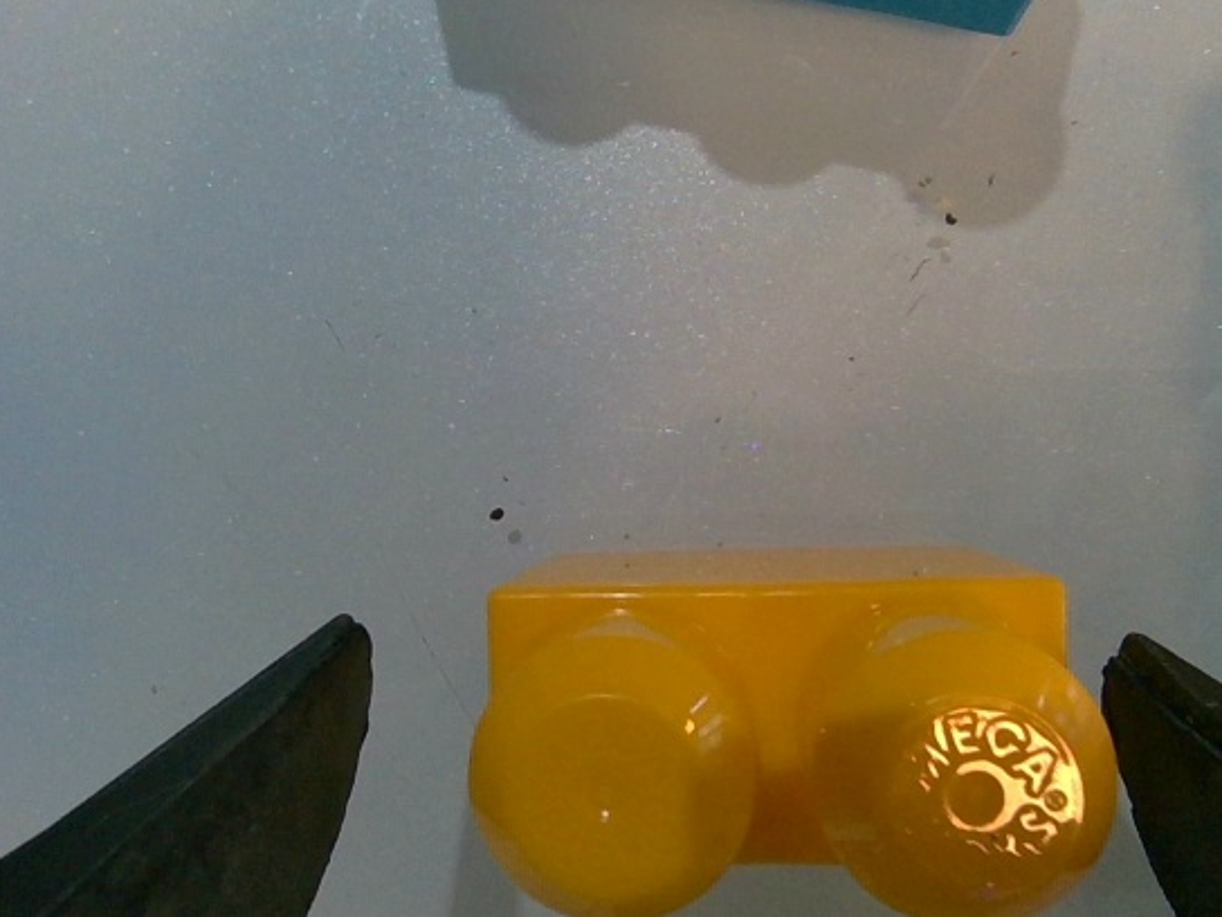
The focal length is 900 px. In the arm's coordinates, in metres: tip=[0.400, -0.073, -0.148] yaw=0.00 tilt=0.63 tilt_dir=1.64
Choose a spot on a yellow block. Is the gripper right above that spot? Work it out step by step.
Yellow block: at (773, 729)
Where the gripper would land: (729, 654)
Error right in the image ≈ 0.004 m
Error up in the image ≈ -0.006 m
Image right, in the arm's axes = (cos(yaw), sin(yaw)) = (cos(0.00), sin(0.00)) = (1.000, 0.000)
Image up, in the arm's axes = (-sin(yaw), cos(yaw)) = (0.000, 1.000)
Move = error right · image right + error up · image up = 0.004 · (1.000, 0.000) + (-0.006) · (0.000, 1.000) = (0.004, -0.006) m
Goal = tip + move = (0.400, -0.073) + (0.004, -0.006) = (0.404, -0.079) m
Distance to move = √(0.004² + (-0.006)²) = 0.007 m
Lined up (within 0.02 m)? 0.007 < 0.02, so yes
